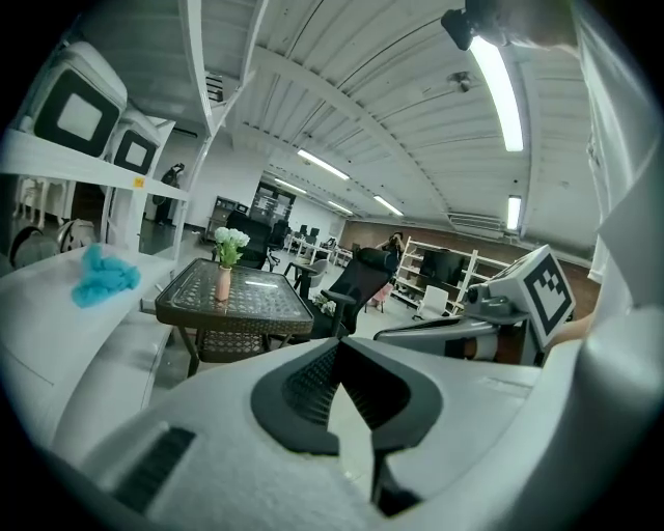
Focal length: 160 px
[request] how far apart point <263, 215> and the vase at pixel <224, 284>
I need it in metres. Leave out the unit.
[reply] 5.09
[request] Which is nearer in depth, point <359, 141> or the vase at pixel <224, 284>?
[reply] vase at pixel <224, 284>
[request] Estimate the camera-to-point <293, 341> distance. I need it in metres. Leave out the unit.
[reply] 1.20
